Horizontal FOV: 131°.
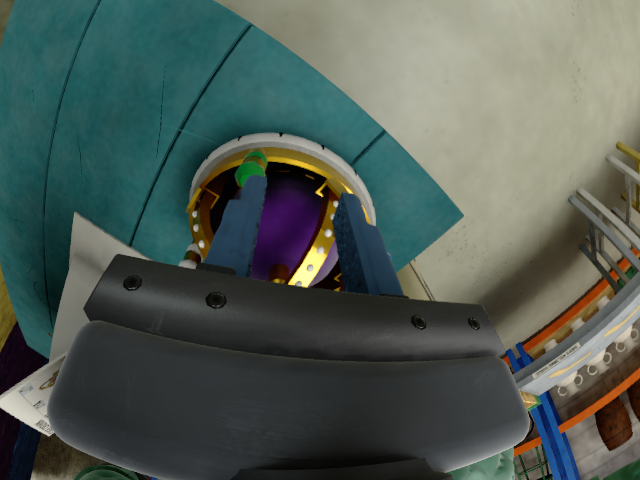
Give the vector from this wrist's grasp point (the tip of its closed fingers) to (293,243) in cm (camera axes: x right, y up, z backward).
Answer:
(-1.2, -2.5, -8.1)

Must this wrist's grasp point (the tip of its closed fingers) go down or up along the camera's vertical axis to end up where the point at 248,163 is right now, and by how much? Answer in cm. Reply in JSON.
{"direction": "up", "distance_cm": 3.1}

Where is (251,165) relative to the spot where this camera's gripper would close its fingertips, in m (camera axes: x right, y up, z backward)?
(-0.037, 0.030, -0.034)

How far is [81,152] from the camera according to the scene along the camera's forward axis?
0.762 feet

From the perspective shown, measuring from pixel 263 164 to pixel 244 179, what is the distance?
2.5 cm

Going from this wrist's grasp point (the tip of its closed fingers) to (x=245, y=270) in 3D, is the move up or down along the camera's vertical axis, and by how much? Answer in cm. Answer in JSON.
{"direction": "down", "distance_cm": 3.2}

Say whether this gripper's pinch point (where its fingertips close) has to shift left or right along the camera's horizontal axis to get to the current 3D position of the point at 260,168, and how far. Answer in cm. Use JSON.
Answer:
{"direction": "left", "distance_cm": 3.1}

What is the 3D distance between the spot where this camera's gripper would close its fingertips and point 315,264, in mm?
67

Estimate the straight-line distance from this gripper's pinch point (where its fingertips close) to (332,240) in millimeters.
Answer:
65

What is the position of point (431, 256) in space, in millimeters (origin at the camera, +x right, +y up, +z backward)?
(633, -94, -1497)

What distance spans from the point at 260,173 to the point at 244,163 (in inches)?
0.55

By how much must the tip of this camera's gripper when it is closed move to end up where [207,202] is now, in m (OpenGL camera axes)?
(-0.086, 0.010, -0.073)

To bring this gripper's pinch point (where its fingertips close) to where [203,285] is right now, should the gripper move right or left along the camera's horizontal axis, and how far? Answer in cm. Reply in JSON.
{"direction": "left", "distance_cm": 1.6}

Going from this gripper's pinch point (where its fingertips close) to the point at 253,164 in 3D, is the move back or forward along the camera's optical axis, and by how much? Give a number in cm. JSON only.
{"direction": "forward", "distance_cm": 3.4}

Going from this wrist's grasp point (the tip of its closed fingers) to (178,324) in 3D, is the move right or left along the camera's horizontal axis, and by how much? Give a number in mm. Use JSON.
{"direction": "left", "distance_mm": 18}

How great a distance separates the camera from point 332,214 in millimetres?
211

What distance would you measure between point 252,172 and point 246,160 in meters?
0.021

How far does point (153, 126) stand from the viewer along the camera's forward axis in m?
0.232

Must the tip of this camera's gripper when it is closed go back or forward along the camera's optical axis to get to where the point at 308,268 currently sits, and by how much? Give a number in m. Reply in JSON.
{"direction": "forward", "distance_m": 0.049}

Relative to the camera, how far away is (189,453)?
0.102 ft
